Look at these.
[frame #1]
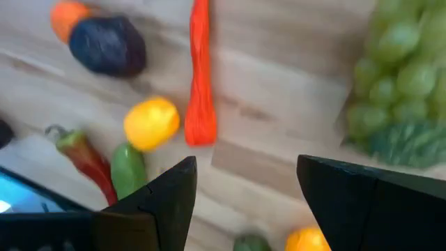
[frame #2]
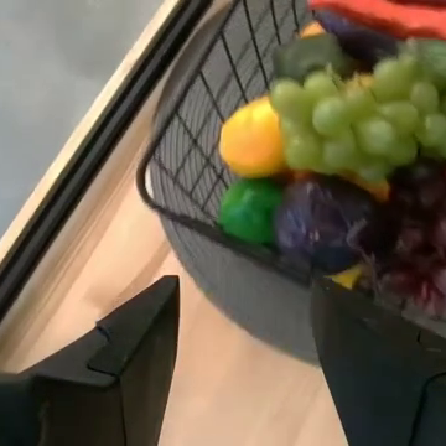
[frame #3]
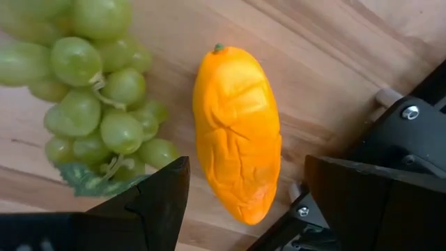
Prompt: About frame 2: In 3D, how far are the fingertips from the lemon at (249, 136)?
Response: 16.3 centimeters

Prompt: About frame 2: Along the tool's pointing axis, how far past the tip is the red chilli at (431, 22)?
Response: 20.0 centimeters

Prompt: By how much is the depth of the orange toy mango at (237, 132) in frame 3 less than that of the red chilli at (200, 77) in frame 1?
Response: 9.2 centimeters

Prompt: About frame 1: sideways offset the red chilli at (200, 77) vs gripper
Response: 3.5 centimeters to the left

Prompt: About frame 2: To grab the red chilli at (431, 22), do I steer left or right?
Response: right

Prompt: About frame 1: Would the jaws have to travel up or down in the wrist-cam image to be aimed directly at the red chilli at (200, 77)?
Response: up

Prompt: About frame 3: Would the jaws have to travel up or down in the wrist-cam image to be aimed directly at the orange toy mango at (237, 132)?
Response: up

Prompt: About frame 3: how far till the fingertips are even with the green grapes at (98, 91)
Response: 0.5 centimeters

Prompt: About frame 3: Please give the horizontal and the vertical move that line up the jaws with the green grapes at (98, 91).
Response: 6.9 centimeters to the left / 3.4 centimeters up

